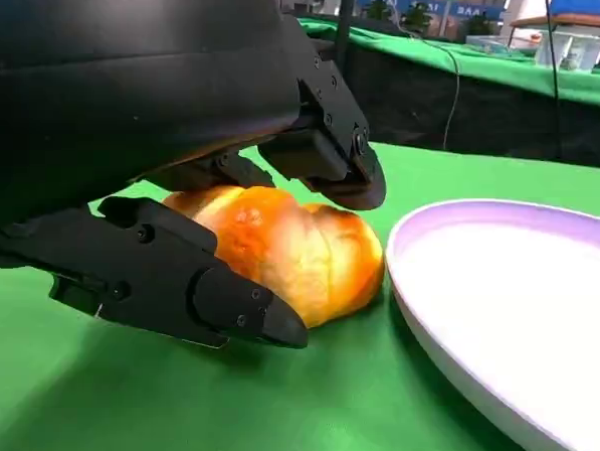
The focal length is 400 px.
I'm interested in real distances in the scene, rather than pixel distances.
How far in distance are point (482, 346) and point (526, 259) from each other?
9.0 cm

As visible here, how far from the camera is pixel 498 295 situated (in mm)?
189

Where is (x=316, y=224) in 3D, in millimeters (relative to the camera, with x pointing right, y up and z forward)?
(6, 0, 149)

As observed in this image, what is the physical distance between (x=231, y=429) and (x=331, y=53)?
29.17 inches

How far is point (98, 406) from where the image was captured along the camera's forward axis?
11.9 cm

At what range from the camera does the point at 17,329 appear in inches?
5.67

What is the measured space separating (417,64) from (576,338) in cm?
69.1

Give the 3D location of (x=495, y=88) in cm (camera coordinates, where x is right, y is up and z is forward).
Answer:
(37.2, 26.2, 74.4)

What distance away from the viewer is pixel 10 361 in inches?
5.16

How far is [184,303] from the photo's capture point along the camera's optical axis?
9.9 centimetres

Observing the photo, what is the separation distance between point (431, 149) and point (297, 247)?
739 millimetres

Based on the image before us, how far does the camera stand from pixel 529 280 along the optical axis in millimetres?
203

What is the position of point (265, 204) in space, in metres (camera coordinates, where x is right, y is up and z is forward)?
(-0.012, 0.007, 0.138)

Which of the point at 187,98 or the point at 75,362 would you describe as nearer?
the point at 187,98

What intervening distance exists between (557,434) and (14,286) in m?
0.20

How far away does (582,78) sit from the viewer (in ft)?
2.35

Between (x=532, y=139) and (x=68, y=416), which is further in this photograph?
(x=532, y=139)

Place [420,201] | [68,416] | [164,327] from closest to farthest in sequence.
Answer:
[164,327], [68,416], [420,201]

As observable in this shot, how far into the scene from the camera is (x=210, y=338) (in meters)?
0.11

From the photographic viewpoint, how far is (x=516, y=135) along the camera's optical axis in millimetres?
773

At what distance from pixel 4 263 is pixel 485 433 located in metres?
0.14

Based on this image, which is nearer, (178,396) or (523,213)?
(178,396)

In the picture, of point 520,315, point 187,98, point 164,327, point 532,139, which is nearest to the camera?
point 187,98
